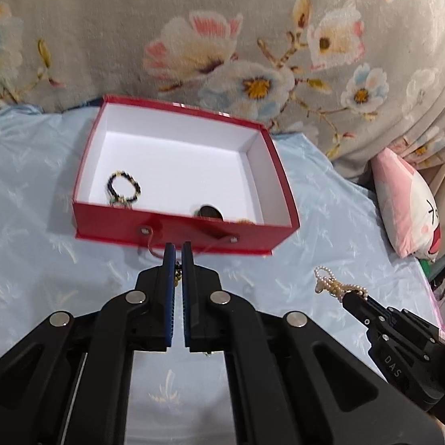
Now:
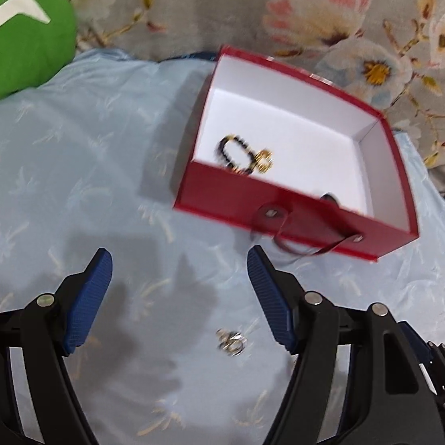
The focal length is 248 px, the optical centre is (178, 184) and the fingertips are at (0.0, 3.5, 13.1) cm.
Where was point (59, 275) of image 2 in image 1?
[1, 298]
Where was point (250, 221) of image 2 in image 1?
[134, 240]
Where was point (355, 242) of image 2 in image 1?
[233, 242]
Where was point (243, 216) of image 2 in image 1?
[129, 237]
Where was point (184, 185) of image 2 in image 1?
[77, 221]
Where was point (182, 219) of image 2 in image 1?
[82, 245]
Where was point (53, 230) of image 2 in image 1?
out of view
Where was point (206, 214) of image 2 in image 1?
[101, 239]
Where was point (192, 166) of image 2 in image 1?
[77, 207]
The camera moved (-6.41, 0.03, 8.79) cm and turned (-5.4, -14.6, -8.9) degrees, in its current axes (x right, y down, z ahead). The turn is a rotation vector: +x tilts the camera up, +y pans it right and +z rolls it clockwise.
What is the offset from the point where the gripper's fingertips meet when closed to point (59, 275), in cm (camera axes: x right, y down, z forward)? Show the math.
Same point in image 1: (1, 298)
Lens distortion: too large to triangulate
Depth by eye ~ 21.4 cm
Right of the camera ~ -11.8 cm
Down from the camera ~ 9.0 cm
Offset = (right, down, depth) - fingertips = (-11.8, 9.0, 21.4) - (0.0, 3.5, 13.1) = (-11.8, 5.5, 8.3) cm
Would closing now pinch that exact spot? no
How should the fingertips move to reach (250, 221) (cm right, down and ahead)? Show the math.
Same point in image 1: (134, 240)
Lens distortion: too large to triangulate
Depth by eye ~ 27.3 cm
Right of the camera ~ 8.3 cm
Down from the camera ~ 4.2 cm
Offset = (right, down, depth) - fingertips = (8.3, 4.2, 27.3) - (0.0, 3.5, 13.1) = (8.3, 0.7, 14.2) cm
Would closing now pinch that exact spot? no
